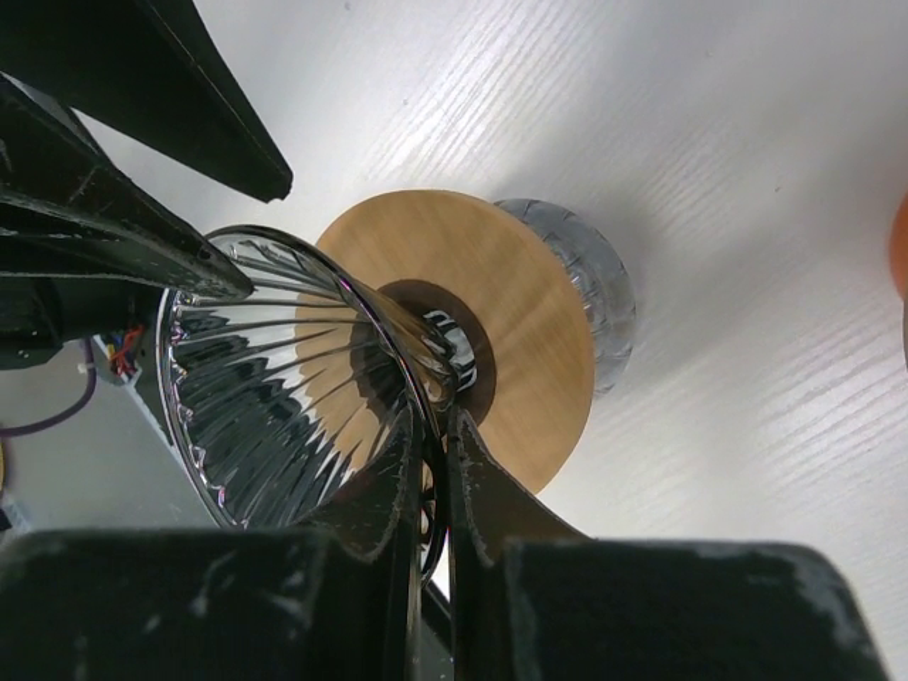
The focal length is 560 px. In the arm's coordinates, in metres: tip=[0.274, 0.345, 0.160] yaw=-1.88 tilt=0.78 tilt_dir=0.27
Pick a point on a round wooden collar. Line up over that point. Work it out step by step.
Round wooden collar: pixel (443, 248)
Going straight down, the gripper lands at: (497, 382)
Error right in the picture ~ -0.022 m
Error up in the picture ~ 0.041 m
Picture right, in the arm's axes = (cos(yaw), sin(yaw)) = (cos(-1.88), sin(-1.88)) = (-0.304, -0.953)
Picture up, in the arm's axes = (-sin(yaw), cos(yaw)) = (0.953, -0.304)
Move = error right * picture right + error up * picture up = -0.022 * (-0.304, -0.953) + 0.041 * (0.953, -0.304) = (0.046, 0.009) m
Target = tip + move = (0.274, 0.345) + (0.046, 0.009) = (0.320, 0.354) m
Length of the move = sqrt(0.046**2 + 0.009**2) = 0.047 m
Already lined up (within 0.02 m)? 0.047 >= 0.02, so no
